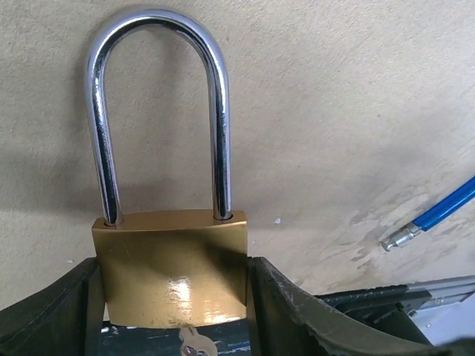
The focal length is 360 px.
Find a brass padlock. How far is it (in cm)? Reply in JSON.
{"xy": [171, 253], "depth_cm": 13.0}
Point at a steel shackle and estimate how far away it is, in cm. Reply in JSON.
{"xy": [134, 19], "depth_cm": 10.6}
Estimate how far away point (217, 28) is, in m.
0.123
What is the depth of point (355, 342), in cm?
6.4
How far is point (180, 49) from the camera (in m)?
0.123
